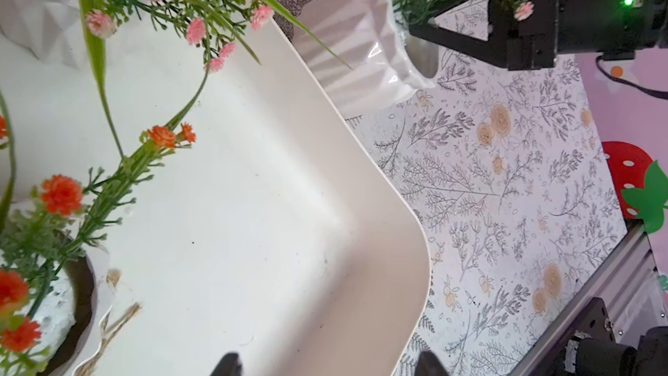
For the fingertips to meet the potted gypsophila at (359, 50), what sideways, vertical and forward/back shift is required?

1.7 centimeters to the right, 0.8 centimeters up and 21.4 centimeters forward, relative to the hand.

Is the cream storage box at (270, 228) less than 50 centimeters away from the gripper tips or not?

Yes

